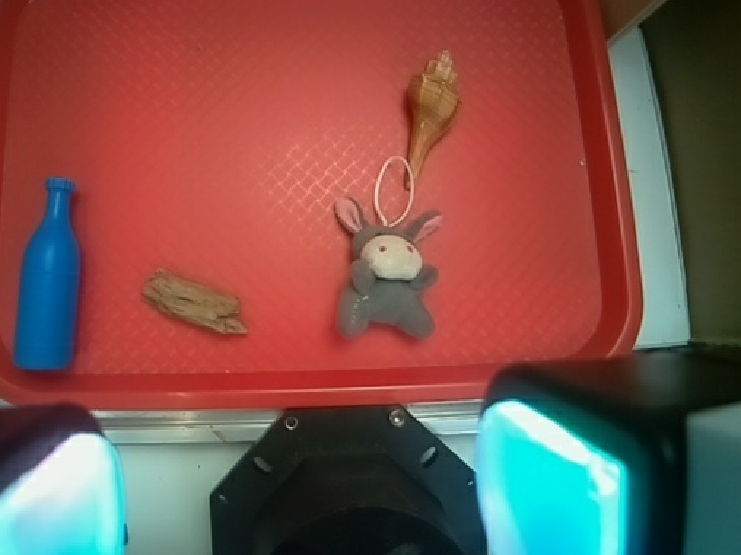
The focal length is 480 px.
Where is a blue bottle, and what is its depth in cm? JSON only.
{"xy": [51, 278], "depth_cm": 27.4}
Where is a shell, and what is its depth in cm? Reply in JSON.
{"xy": [433, 104], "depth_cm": 30.4}
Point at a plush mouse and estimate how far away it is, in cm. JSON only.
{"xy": [387, 281], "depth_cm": 28.2}
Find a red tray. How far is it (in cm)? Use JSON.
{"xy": [299, 61], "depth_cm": 32.0}
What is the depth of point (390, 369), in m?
0.298
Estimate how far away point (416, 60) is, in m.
0.323
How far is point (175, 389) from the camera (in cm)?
28.1
